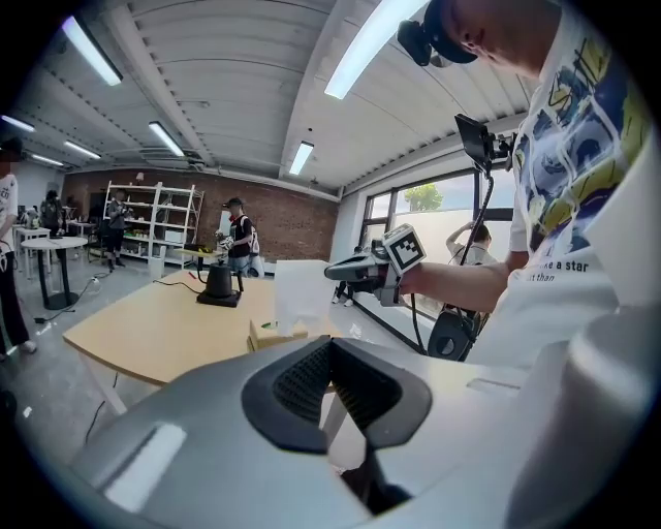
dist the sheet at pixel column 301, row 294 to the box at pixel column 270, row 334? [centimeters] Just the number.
20

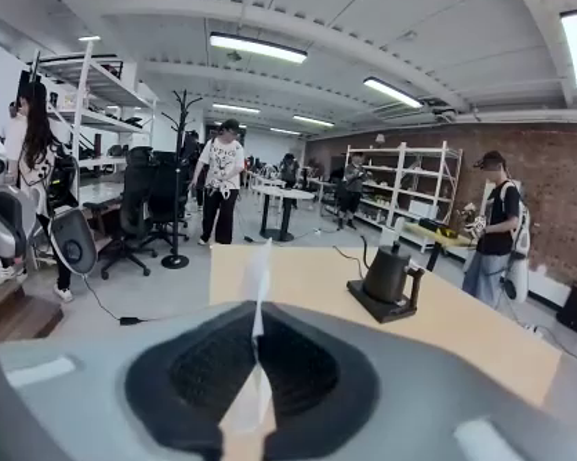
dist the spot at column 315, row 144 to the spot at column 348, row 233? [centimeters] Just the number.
301

